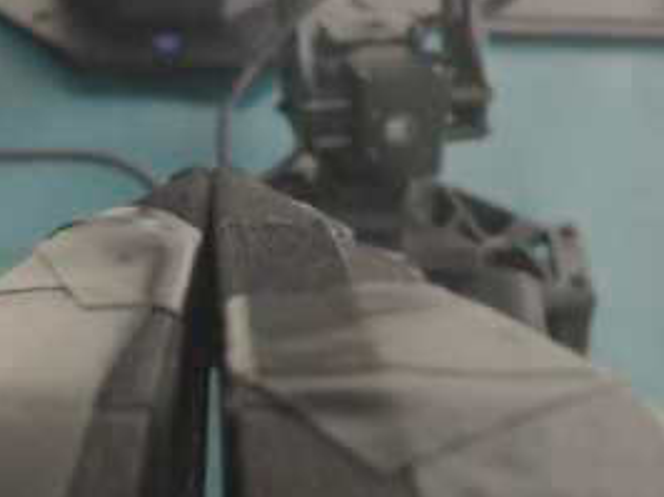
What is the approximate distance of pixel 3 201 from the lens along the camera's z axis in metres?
0.69

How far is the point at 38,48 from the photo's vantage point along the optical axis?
780mm

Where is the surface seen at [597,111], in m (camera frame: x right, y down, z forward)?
(0.129, -0.067, 0.778)

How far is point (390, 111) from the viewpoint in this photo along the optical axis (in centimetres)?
52.0

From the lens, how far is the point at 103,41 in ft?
2.51

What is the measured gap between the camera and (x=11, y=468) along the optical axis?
0.08 metres

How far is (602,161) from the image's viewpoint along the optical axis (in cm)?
74.6

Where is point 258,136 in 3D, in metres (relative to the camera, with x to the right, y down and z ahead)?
(-0.034, -0.052, 0.738)

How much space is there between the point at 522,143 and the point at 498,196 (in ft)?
0.15

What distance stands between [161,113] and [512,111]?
17.0 centimetres

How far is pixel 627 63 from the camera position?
32.08 inches

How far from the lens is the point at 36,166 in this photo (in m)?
0.70

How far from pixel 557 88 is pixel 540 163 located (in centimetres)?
6.7

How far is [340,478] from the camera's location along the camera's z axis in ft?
0.27

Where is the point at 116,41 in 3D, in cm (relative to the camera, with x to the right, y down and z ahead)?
(-10.5, -10.1, 76.6)
